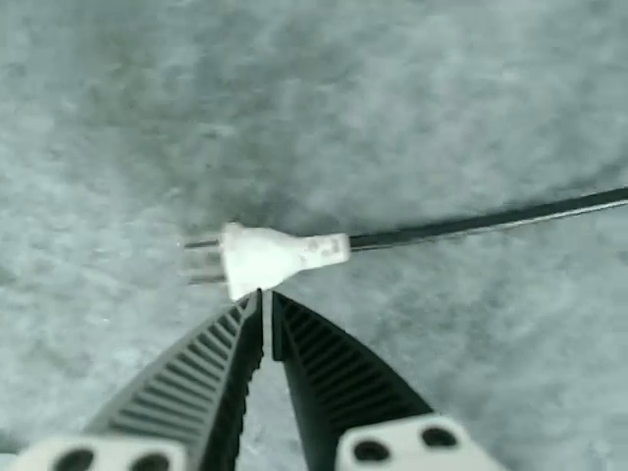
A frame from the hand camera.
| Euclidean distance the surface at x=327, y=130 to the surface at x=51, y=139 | 8.7 centimetres |
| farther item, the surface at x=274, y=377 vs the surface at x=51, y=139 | the surface at x=274, y=377 |
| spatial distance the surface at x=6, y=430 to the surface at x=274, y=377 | 11.6 centimetres |
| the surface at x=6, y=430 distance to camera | 18.3 centimetres |
